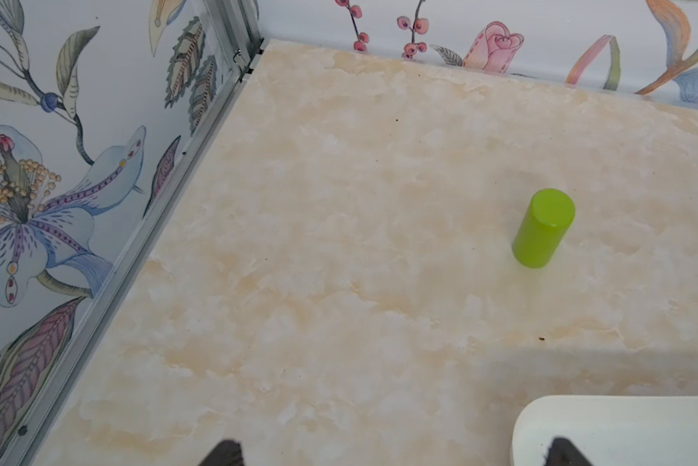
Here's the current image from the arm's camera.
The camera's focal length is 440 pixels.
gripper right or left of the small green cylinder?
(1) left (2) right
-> (1) left
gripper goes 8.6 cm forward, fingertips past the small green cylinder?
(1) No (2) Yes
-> (1) No
